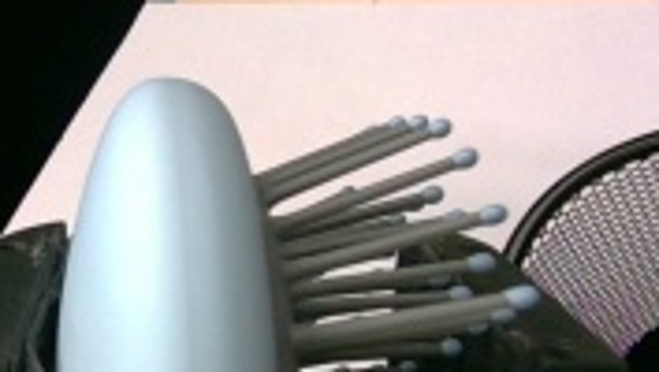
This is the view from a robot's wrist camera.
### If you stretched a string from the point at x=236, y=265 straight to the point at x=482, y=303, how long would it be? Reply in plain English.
A straight line from the point at x=236, y=265 to the point at x=482, y=303 would be 2.7 centimeters long.

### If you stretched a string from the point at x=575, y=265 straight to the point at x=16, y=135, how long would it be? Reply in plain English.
A straight line from the point at x=575, y=265 to the point at x=16, y=135 would be 121.1 centimeters long.

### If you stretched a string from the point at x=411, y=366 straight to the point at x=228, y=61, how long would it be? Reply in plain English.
A straight line from the point at x=411, y=366 to the point at x=228, y=61 would be 41.6 centimeters long.

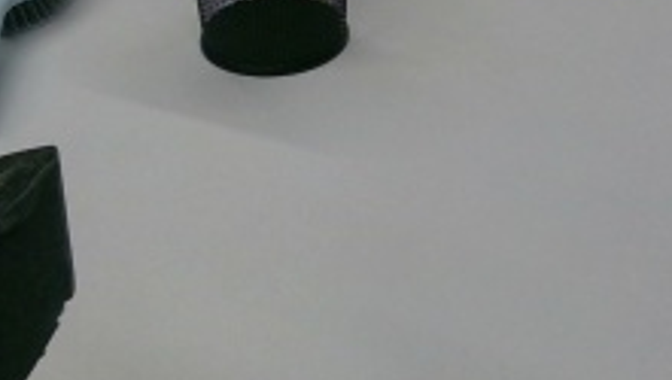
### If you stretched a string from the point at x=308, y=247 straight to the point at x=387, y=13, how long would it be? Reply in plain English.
A straight line from the point at x=308, y=247 to the point at x=387, y=13 would be 19.2 centimeters long.

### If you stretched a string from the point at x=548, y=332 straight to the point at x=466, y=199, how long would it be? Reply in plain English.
A straight line from the point at x=548, y=332 to the point at x=466, y=199 would be 6.6 centimeters long.

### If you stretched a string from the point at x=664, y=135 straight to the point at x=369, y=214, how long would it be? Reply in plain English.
A straight line from the point at x=664, y=135 to the point at x=369, y=214 would be 14.1 centimeters long.

